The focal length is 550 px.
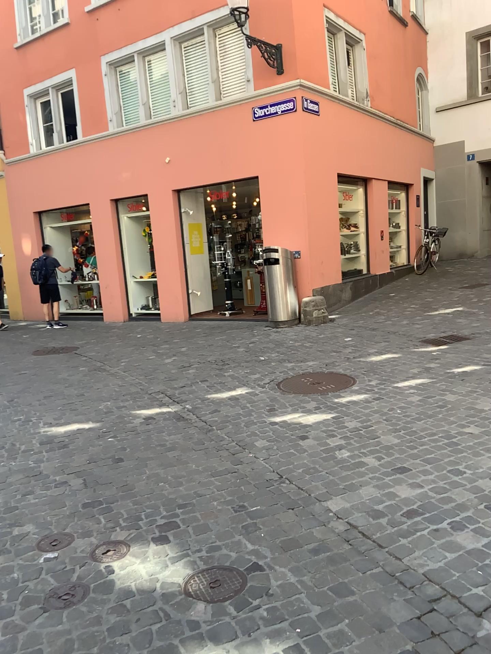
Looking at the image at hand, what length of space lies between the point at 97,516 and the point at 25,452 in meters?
1.35

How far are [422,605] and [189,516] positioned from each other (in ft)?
4.03

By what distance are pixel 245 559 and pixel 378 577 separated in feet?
1.84

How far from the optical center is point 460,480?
2885 millimetres

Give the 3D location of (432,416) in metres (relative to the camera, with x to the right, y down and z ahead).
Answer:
(1.32, 0.65, 3.90)

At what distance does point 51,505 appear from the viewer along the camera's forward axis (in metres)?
3.00

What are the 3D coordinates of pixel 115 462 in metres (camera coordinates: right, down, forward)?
(-0.86, 0.90, 3.60)

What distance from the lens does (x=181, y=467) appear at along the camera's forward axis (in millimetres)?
3449

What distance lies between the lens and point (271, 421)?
4230mm

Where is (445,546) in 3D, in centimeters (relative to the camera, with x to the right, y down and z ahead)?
(85, 94, 233)

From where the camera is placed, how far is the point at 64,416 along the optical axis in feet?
15.7

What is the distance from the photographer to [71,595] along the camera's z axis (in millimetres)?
2178

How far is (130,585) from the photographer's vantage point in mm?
2219

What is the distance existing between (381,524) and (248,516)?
2.14 feet

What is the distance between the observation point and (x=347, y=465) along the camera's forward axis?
3.27m

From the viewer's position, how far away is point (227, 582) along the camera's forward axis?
2.20 meters
